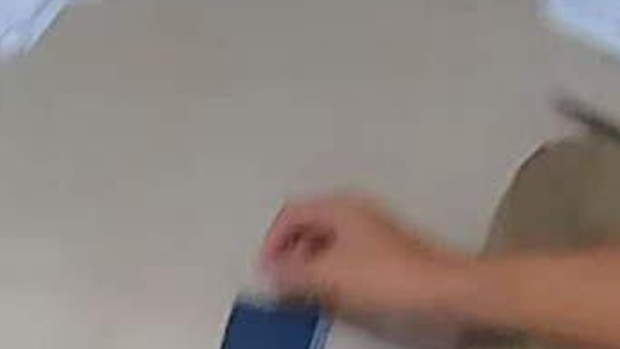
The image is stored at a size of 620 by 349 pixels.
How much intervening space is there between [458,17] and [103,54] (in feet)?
1.189

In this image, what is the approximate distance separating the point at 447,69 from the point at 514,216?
469mm

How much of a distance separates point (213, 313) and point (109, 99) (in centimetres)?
34.1

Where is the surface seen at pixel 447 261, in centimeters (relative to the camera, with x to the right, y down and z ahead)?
(7.7, 4.9, 58.9)

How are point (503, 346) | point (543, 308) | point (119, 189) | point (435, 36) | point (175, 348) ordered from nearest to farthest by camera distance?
point (543, 308) → point (503, 346) → point (175, 348) → point (435, 36) → point (119, 189)

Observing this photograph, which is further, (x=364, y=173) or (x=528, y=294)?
(x=364, y=173)

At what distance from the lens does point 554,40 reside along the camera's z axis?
2.888 feet

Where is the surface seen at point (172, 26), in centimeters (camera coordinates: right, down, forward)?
(-13.8, -14.8, 101.3)

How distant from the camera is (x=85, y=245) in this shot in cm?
118.5

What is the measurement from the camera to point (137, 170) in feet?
3.768

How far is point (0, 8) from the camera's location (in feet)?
3.067

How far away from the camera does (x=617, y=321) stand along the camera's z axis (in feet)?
1.772

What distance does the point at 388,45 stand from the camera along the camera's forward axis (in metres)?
1.055

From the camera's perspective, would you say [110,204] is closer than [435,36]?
No

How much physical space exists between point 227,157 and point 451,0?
309mm

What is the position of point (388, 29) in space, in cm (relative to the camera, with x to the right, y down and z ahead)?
(7.9, -14.7, 103.8)

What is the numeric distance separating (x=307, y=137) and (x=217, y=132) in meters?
0.103

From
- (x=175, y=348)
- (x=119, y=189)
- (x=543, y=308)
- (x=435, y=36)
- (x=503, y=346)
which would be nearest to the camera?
(x=543, y=308)

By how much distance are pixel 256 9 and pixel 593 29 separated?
0.328m

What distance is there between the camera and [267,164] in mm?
1179

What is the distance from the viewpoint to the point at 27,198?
1.158 m

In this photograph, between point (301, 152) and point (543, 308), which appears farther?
point (301, 152)

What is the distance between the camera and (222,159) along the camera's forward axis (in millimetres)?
1158
